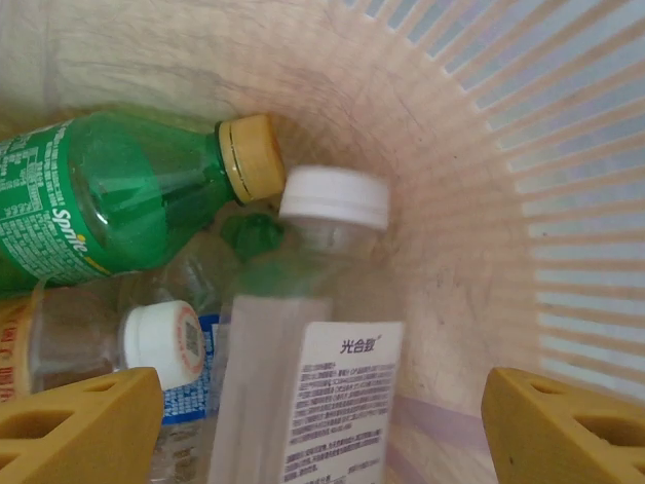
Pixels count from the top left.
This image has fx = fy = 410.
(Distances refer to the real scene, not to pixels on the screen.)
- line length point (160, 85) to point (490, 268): 0.121 m.
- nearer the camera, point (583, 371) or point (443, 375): Point (583, 371).
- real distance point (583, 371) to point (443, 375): 0.053 m.
